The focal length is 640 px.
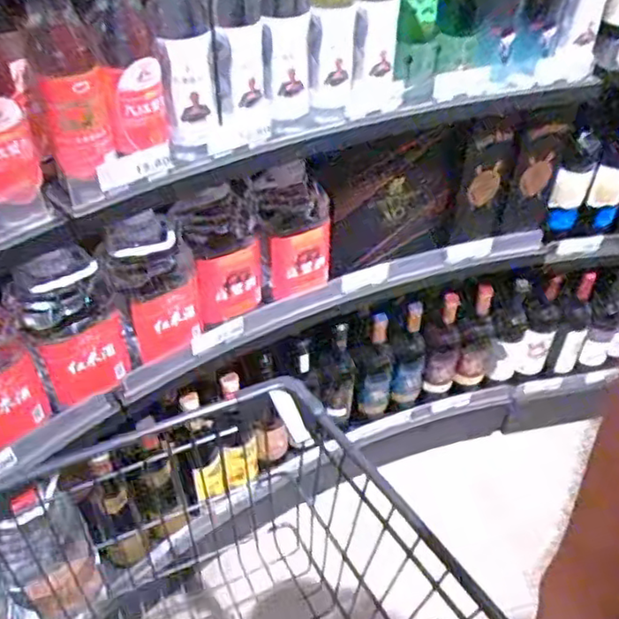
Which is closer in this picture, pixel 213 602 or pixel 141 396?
pixel 213 602

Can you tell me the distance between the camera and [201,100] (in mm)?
738

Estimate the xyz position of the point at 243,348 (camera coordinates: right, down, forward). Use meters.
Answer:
(-0.105, 0.061, 1.015)

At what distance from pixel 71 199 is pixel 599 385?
3.827 feet

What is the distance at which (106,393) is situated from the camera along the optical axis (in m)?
0.89

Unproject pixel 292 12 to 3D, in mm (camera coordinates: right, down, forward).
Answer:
(-20, -359, 776)

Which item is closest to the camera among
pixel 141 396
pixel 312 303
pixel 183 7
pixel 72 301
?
pixel 183 7

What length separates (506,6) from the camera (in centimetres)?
86.7

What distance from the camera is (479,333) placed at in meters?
1.26

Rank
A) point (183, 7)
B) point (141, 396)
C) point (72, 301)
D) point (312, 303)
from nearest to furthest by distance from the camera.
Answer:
point (183, 7)
point (72, 301)
point (141, 396)
point (312, 303)

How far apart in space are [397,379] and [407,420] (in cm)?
11.4

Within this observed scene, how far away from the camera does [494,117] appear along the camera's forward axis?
969 millimetres

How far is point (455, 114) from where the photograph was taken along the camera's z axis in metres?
0.94

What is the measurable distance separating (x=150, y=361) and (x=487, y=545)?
898mm

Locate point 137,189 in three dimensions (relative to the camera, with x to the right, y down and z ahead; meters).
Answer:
(-0.199, -0.139, 0.741)

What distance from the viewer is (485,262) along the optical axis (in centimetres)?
115.5

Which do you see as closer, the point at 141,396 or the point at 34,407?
the point at 34,407

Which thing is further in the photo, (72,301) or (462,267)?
(462,267)

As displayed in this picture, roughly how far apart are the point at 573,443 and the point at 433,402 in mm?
377

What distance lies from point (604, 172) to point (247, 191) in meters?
0.65

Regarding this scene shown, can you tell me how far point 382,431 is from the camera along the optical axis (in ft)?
4.23

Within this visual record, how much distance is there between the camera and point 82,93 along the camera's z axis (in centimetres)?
65.2

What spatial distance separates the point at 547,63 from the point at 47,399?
839 mm
